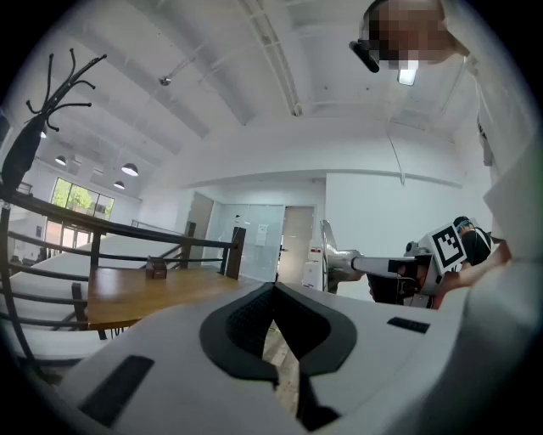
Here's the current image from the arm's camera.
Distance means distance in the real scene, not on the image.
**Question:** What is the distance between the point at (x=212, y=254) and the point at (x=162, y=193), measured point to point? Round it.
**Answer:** My estimate is 294 cm.

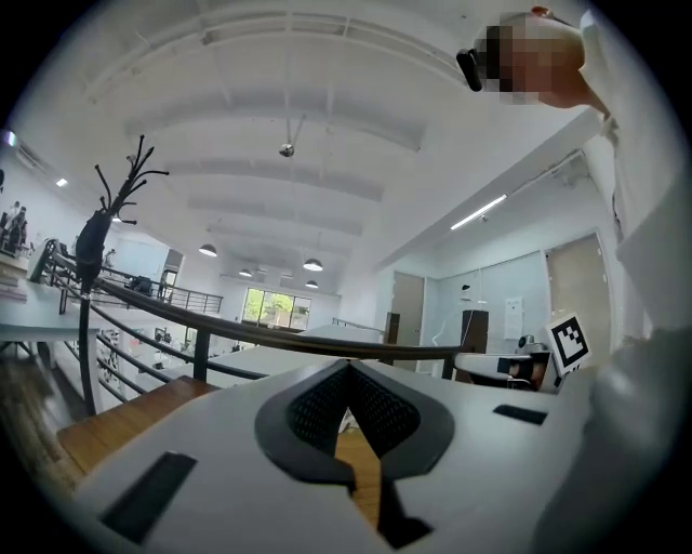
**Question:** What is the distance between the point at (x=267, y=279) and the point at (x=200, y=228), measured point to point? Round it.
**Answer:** My estimate is 331 cm.

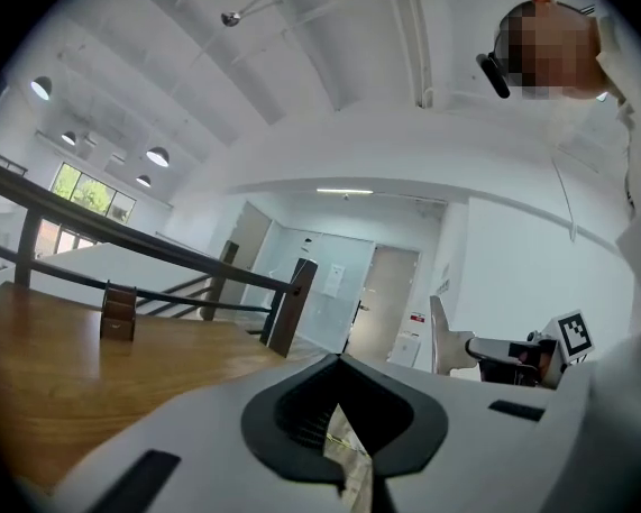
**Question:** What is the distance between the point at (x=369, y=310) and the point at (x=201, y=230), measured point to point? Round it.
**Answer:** My estimate is 396 cm.

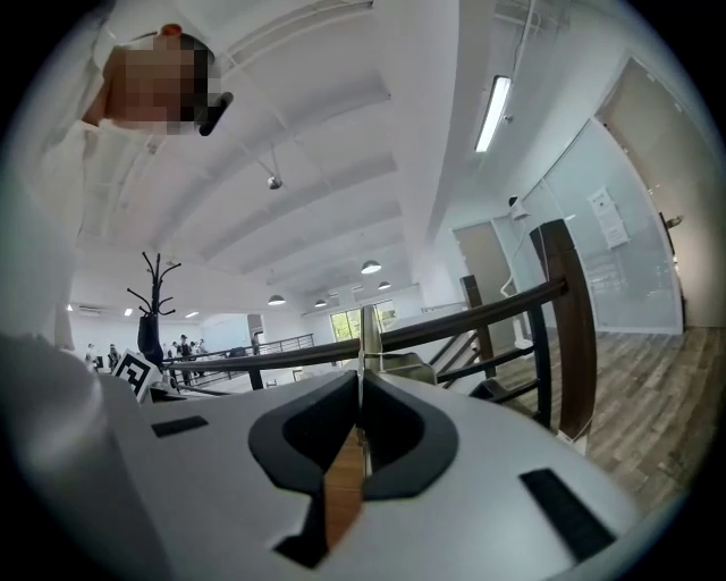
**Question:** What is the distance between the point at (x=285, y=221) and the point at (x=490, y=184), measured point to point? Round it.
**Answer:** My estimate is 484 cm.

